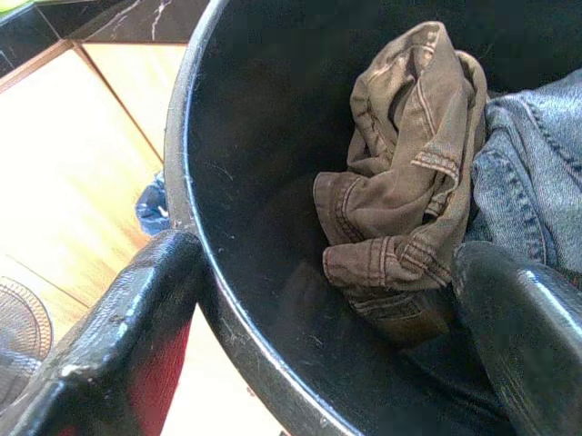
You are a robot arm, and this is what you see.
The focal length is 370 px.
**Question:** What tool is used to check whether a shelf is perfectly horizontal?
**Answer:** A spirit level

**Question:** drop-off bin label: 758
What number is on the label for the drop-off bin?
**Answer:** The drop-off bin is labelled 758.

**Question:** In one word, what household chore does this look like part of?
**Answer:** Laundry

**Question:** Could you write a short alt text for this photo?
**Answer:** A gripper reaches into a round black container holding crumpled clothes.

**Question:** Which is closer: the brown garment at (400, 173), the surface at (208, 189)?
**Answer:** surface at (208, 189)

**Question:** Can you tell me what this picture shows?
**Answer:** Two dark gripper fingers straddle the rim of a black tub with a crumpled brown garment and blue denim inside.

